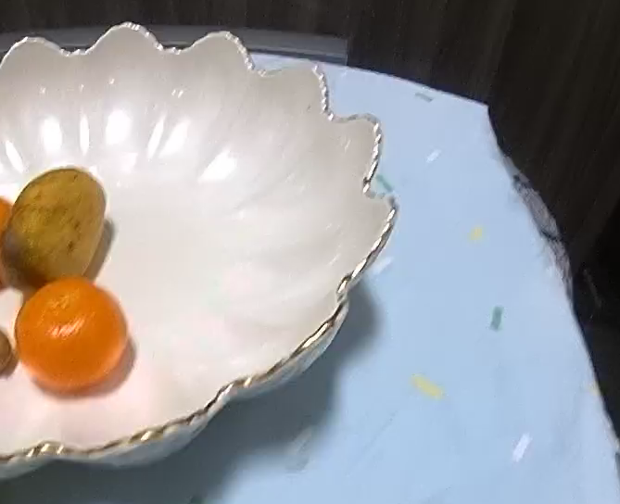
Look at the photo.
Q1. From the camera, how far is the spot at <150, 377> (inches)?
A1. The spot at <150, 377> sits about 8.8 inches away.

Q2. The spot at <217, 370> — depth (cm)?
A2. Around 22.1 centimetres.

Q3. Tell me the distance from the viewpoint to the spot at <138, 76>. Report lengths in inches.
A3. I'd say 12.9 inches.

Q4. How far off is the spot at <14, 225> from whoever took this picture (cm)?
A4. It's 21.2 centimetres away.

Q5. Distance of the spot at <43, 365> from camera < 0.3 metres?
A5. Yes.

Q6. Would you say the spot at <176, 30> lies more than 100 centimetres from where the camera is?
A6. No.

